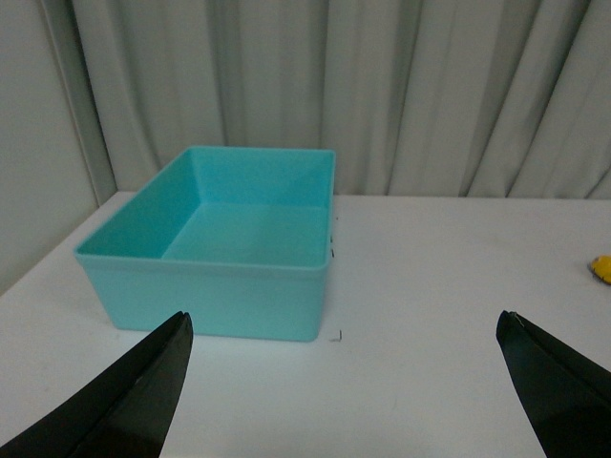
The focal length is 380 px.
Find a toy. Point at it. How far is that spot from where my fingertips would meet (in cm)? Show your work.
Where the fingertips would meet: pixel (338, 314), depth: about 10.2 cm
Toy: pixel (601, 270), depth: about 52.4 cm
Ahead = object depth - fingertip depth = 52.4 - 10.2 = 42.2 cm
Right of the fingertips: about 40.3 cm
Down from the fingertips: about 2.9 cm
Distance = sqrt(ahead^2 + right^2 + down^2) = sqrt(42.2^2 + 40.3^2 + 2.9^2) = 58.4 cm
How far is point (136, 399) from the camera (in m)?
0.07
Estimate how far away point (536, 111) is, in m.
0.59
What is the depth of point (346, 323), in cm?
44.6
